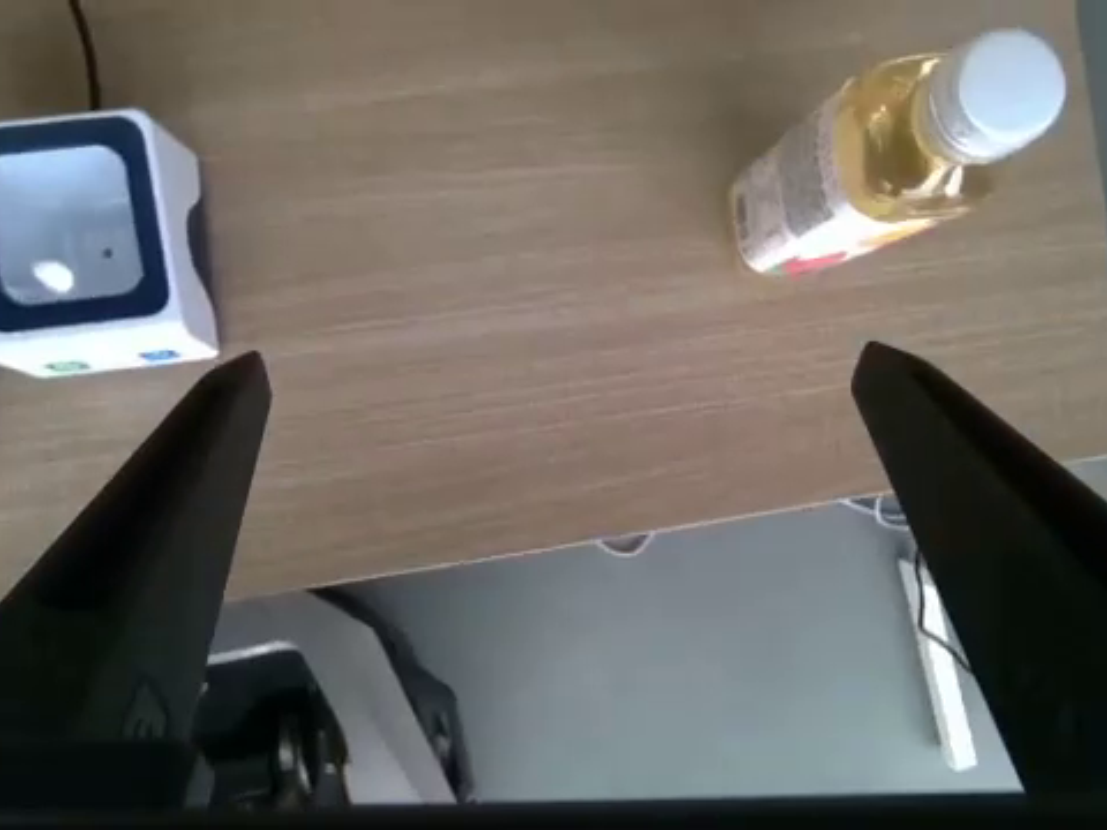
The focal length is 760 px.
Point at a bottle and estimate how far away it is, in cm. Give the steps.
Location: (895, 151)
Opposite edges: (864, 72), (929, 228)
Size in pixels = sqrt((929 - 864)^2 + (228 - 72)^2) = 169 px
Real size: about 6.5 cm
Distance from the camera = focal length * real size / size in pixels = 760 * 6.5 / 169 = 29.2 cm
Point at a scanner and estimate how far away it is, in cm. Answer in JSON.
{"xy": [65, 231], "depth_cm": 33.7}
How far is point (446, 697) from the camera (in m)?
0.983
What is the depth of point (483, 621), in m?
1.154
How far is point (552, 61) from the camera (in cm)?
41.7
